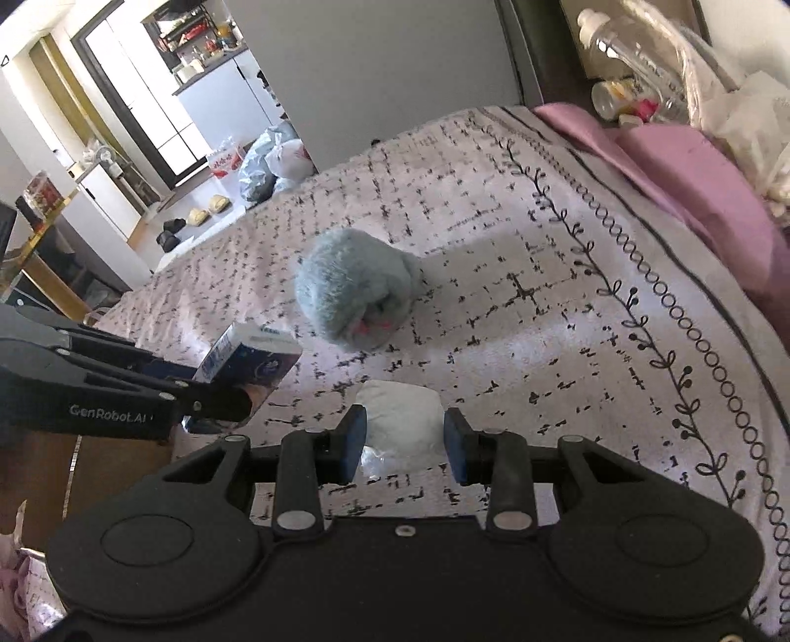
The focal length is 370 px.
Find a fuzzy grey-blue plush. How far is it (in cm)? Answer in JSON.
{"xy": [353, 292], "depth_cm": 24.6}
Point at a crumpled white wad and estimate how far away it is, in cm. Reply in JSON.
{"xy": [399, 420], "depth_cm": 13.8}
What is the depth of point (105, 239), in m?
1.398
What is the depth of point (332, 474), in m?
0.090
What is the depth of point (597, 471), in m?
0.076
